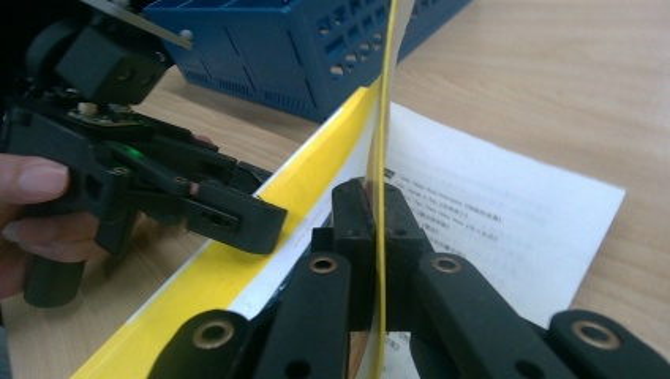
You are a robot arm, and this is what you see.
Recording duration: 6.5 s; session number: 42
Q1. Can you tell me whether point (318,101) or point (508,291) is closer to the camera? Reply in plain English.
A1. It looks like point (508,291) is nearer.

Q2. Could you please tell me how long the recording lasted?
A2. 6.5 seconds

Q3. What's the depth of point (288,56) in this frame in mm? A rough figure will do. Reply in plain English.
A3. Point (288,56) sits about 244 mm away.

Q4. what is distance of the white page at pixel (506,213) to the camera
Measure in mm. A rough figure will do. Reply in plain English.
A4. The camera is 163 mm from the white page at pixel (506,213).

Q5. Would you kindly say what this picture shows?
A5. It shows two black grippers, one of them held by a hand, working with yellow-edged, printed papers on a wooden-looking table beside a blue plastic basket.

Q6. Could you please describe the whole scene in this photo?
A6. On a light wood-grain table, a black gripper in the foreground holds the thin, yellow-edged part of an item with white printed paper and a yellow border. On the left, a hand holds another black gripper device close to the yellow border. A blue plastic basket with holes in its side sits behind them.

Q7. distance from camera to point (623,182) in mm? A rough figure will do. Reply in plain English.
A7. It's about 166 mm away.

